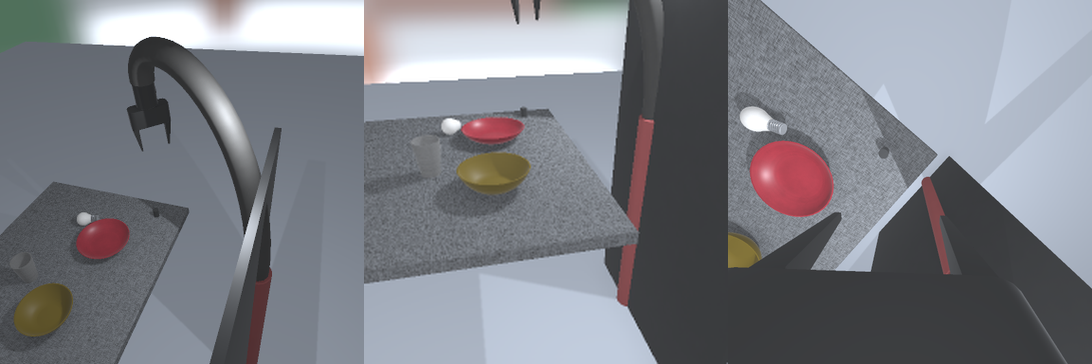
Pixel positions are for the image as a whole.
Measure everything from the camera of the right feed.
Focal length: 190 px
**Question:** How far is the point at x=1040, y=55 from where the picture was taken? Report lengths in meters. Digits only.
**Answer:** 1.087

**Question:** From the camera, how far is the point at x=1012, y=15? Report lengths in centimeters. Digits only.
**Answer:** 101.9

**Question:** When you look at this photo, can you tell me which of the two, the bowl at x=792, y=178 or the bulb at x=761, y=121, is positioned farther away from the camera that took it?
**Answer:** bowl

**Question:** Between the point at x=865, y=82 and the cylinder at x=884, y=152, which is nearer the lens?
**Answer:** cylinder at x=884, y=152

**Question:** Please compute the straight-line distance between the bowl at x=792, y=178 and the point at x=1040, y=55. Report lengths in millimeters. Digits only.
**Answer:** 1434

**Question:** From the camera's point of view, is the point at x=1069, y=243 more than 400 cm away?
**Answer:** Nope

